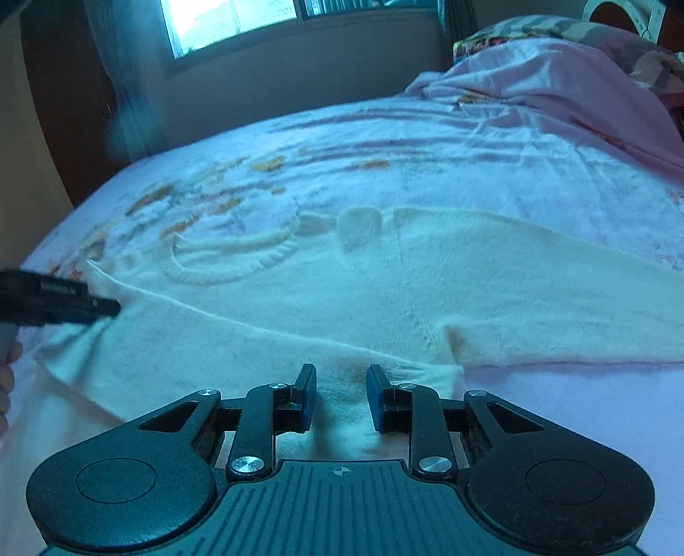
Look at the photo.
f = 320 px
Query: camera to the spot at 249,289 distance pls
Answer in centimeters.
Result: around 25 cm
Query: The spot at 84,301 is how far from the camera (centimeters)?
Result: around 21 cm
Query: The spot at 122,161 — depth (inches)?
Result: around 64 in
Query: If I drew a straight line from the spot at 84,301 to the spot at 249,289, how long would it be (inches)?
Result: around 6 in
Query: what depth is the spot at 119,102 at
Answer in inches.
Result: around 51 in
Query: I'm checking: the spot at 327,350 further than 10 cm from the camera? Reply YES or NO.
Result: YES
